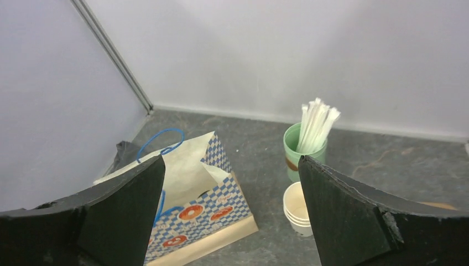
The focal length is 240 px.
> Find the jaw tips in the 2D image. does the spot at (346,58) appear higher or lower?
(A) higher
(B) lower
A
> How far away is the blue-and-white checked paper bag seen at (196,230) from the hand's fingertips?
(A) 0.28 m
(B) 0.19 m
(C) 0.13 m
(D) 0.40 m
D
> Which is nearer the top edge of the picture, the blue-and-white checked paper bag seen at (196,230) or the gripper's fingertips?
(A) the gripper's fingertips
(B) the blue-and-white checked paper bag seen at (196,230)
A
